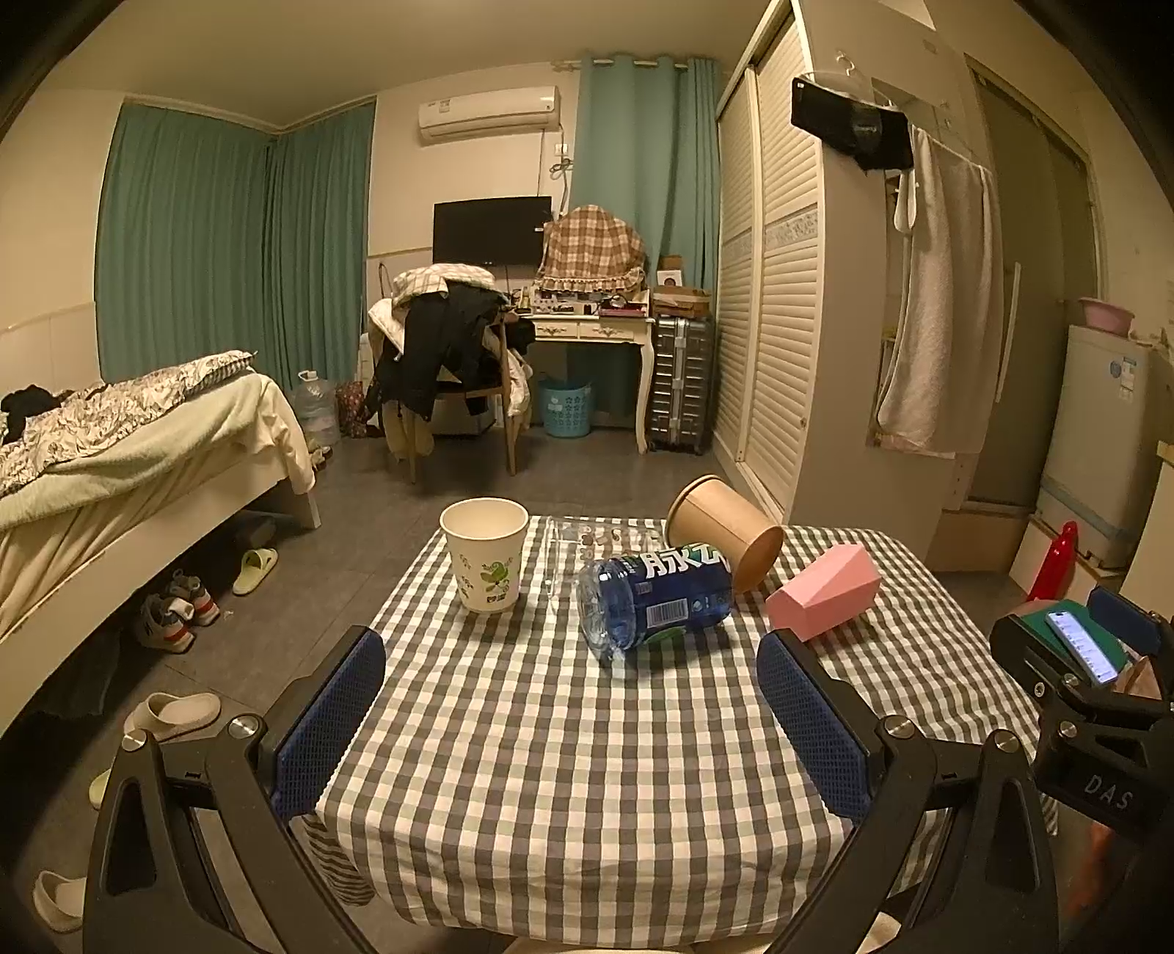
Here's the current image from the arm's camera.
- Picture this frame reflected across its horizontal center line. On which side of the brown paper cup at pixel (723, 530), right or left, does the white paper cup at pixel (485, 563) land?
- Left.
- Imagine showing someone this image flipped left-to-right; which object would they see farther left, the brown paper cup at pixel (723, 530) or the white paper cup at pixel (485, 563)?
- The brown paper cup.
